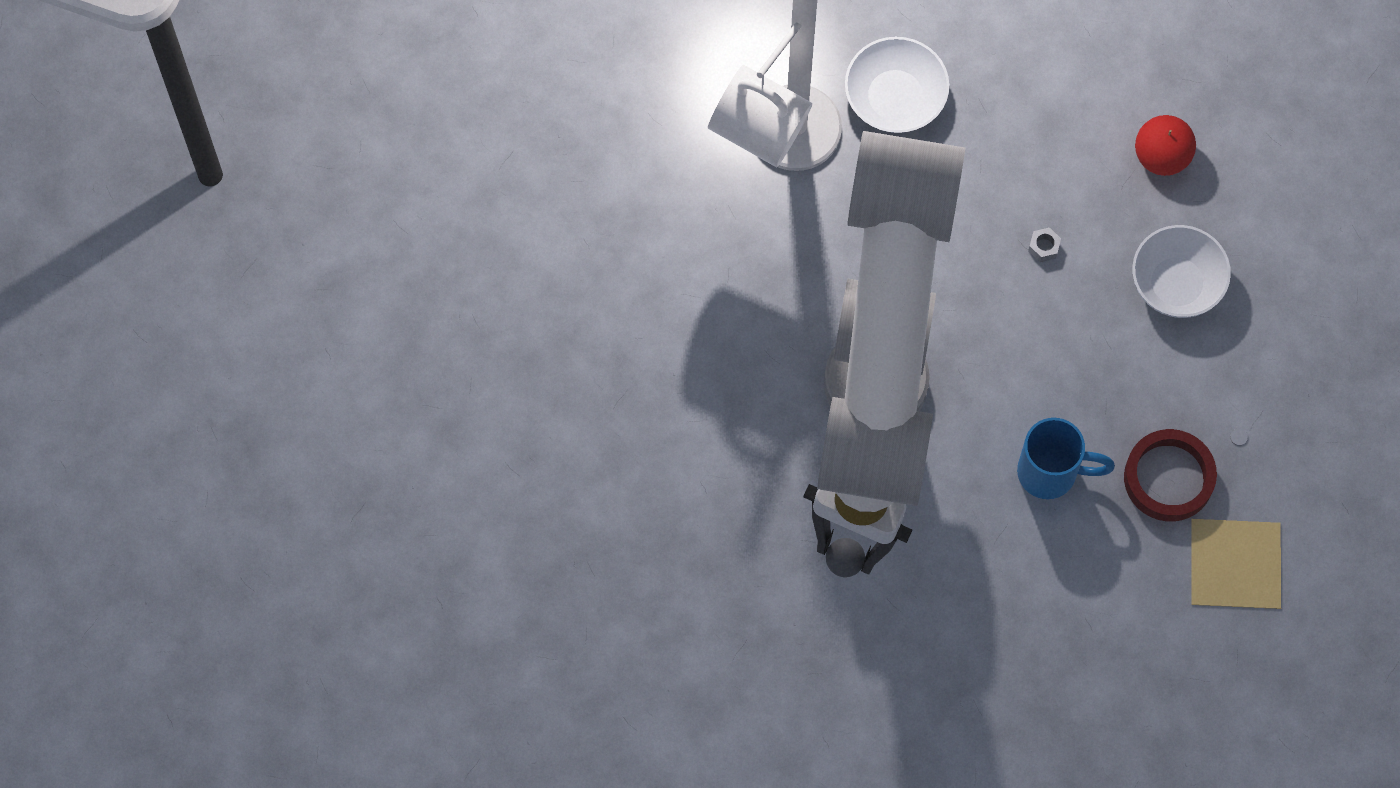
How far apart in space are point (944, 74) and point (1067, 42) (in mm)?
158

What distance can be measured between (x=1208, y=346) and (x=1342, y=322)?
154mm

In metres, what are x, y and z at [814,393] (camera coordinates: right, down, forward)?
(0.127, -0.001, 3.814)

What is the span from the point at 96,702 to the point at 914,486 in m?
1.028

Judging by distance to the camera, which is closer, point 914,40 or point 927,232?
point 927,232

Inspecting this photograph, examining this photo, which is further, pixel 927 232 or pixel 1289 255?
pixel 1289 255

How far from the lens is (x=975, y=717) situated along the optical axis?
12.128ft

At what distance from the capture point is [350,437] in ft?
12.456

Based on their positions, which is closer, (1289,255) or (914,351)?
(914,351)

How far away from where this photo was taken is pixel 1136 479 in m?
3.758

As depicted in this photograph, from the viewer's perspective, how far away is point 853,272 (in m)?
3.860

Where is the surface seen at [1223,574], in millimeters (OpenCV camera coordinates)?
(570, 197, 3746)

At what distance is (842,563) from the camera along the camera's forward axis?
3.450m

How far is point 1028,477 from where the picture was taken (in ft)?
12.263

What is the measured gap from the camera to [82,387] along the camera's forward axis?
381.5cm

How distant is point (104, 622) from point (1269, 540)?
4.169 ft

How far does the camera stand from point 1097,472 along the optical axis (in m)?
3.754
